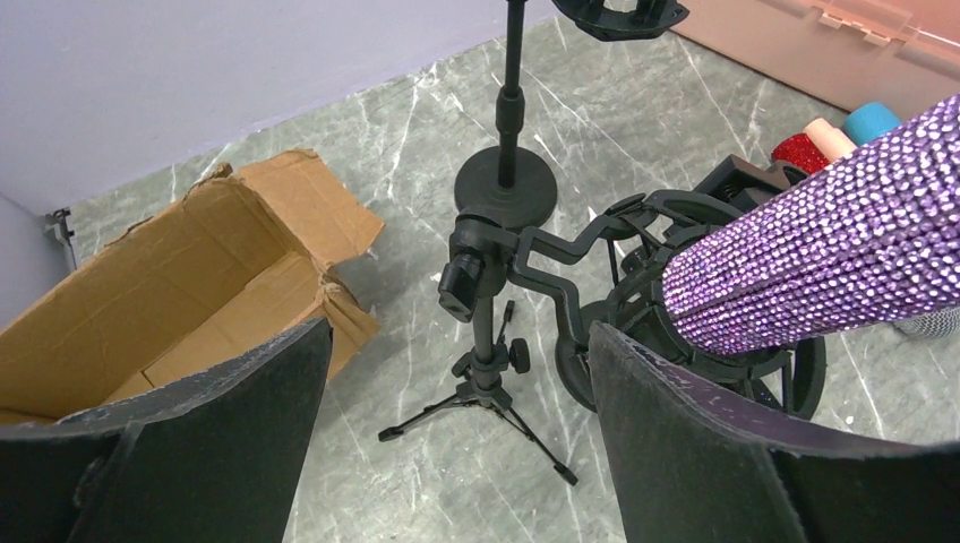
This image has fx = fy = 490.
The cardboard box @ (211, 276) sideways from the fingers: how far (inches)?
Answer:
9.5 left
Please tell me the depth of the stand @ (505, 178) as seen from the camera. I need it in inches. Leave out the unit.
Answer:
19.6
how much further forward from the jaw tips to the cardboard box @ (211, 276)
I need it in inches. Leave out the unit.
Answer:
7.7
